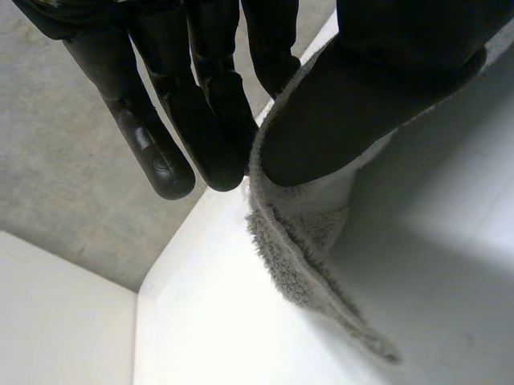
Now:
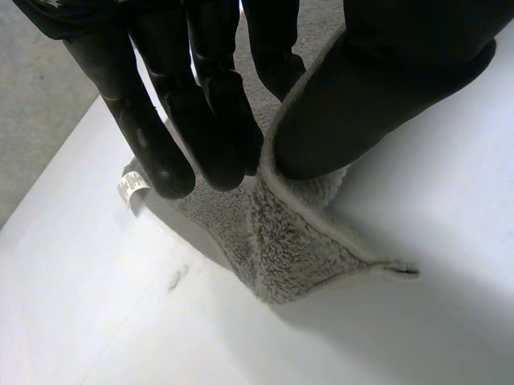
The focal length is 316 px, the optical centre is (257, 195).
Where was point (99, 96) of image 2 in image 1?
hidden
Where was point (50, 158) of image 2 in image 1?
[193, 205]
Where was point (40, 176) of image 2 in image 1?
[183, 223]
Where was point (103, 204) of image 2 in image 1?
[254, 260]
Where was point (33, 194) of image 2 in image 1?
[176, 241]
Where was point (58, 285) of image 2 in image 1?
[200, 359]
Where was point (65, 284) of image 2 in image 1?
[208, 361]
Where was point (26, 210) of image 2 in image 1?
[168, 258]
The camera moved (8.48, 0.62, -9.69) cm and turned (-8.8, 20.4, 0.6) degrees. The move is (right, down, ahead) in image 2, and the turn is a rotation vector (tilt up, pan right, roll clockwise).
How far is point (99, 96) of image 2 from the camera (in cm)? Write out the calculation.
Same point in image 1: hidden, so can't triangulate
Depth ≈ 69.1 cm
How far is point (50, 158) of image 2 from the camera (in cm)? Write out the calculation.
Same point in image 1: (193, 205)
Lens distortion: small
With the camera's turn undone = (193, 205) rotated by (8.8, -20.4, -0.6) degrees = (59, 155)
Disparity in x = 59 − 50 = 9 px, too small to triangulate
Depth ≈ 67.6 cm
